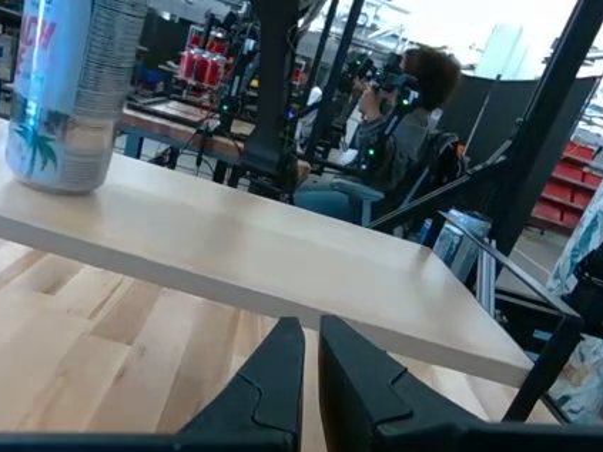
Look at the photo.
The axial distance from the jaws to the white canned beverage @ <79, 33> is 15.9 cm.
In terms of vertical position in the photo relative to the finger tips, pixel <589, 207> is further up.
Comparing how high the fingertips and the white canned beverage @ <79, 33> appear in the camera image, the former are lower.
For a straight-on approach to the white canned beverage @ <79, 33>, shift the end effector 10.4 cm left and 8.4 cm up.
